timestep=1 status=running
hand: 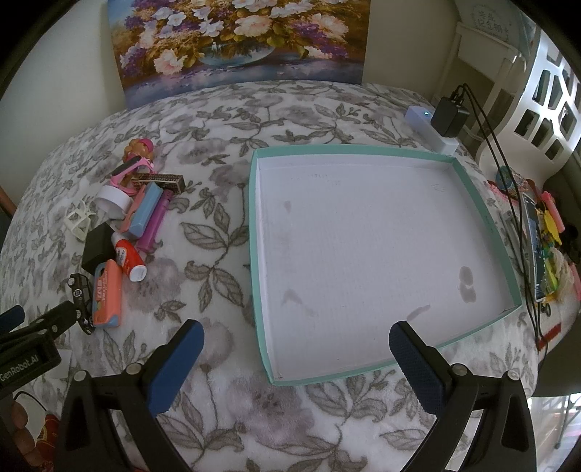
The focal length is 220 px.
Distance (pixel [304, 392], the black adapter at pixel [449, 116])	42 cm
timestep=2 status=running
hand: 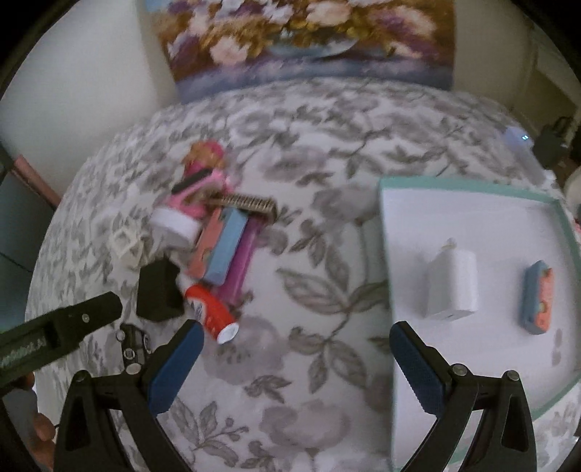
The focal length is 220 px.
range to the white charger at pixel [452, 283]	12 cm
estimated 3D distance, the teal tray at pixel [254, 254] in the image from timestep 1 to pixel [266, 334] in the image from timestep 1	7 cm
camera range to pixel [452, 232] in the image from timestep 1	23 cm
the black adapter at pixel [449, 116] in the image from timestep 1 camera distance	24 cm
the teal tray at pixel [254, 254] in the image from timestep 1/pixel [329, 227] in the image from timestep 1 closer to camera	the teal tray at pixel [254, 254] in the image from timestep 1
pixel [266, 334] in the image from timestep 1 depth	18 cm
